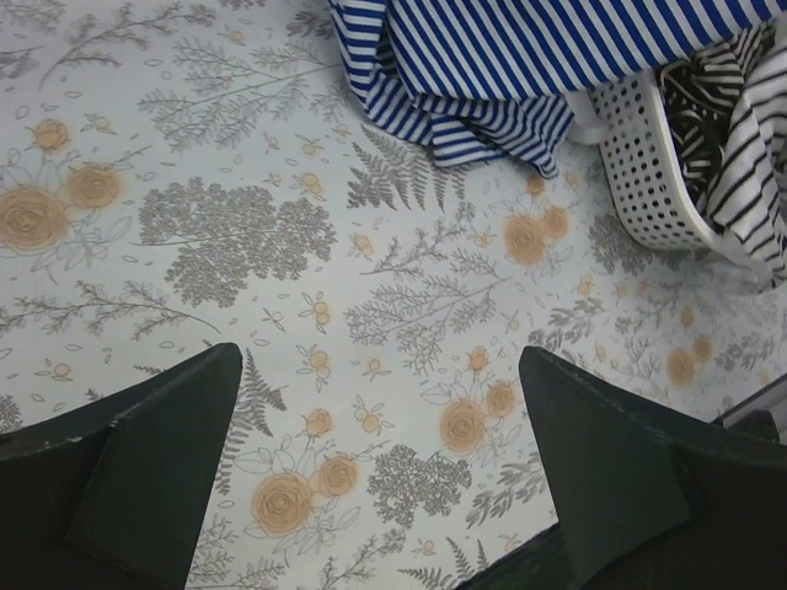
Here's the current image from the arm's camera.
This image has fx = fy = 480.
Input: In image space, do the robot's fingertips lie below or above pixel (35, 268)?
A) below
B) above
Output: A
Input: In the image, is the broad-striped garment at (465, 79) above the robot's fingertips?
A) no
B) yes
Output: B
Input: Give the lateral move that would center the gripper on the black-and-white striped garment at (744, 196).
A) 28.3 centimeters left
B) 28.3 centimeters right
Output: B
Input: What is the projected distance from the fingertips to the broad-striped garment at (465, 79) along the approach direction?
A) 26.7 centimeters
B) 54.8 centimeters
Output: A
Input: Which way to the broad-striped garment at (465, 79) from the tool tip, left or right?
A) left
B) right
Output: B
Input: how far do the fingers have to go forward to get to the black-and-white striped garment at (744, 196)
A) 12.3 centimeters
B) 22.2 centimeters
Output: B
